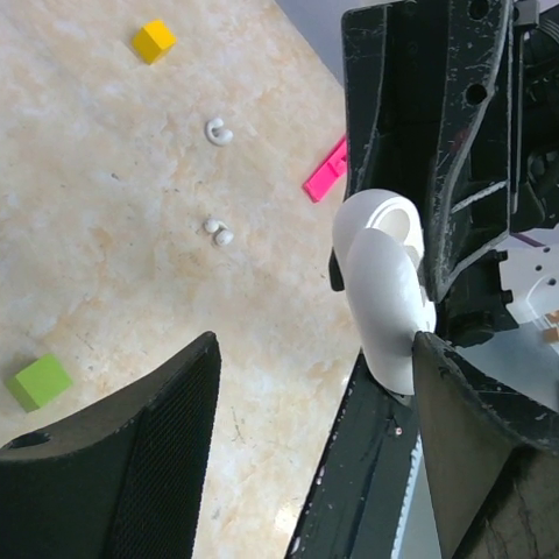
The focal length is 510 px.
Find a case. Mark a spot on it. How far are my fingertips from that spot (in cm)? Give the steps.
Where the fingertips would meet: pixel (316, 345), depth ≈ 14.9 cm
Case: pixel (386, 291), depth ≈ 13.9 cm
Forward = object depth − fingertip depth = 13.9 − 14.9 = -1.0 cm
Right of the fingertips ≈ 1.9 cm
Down from the fingertips ≈ -1.6 cm
Straight-line distance = √(forward² + right² + down²) = √((-1.0)² + 1.9² + (-1.6)²) = 2.7 cm
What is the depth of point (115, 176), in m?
0.412
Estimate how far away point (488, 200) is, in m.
0.217
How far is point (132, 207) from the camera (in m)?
0.414
